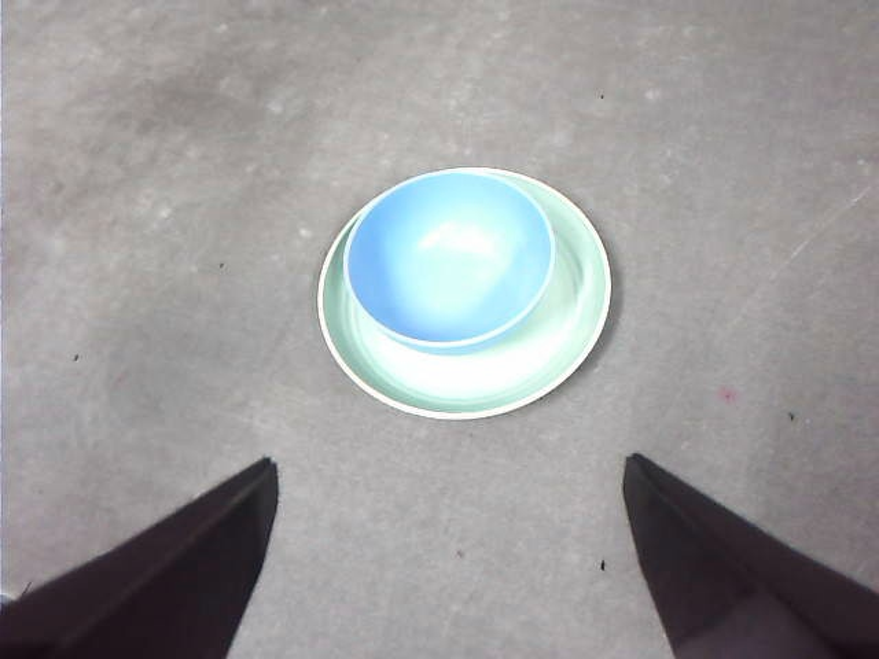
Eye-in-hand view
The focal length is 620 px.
the green plate at x=489, y=380 side relative to gripper (left/right)	right
tool tip to the blue bowl at x=449, y=253	353 mm
jaw tips to the green plate at x=489, y=380 forward along the gripper's axis	265 mm
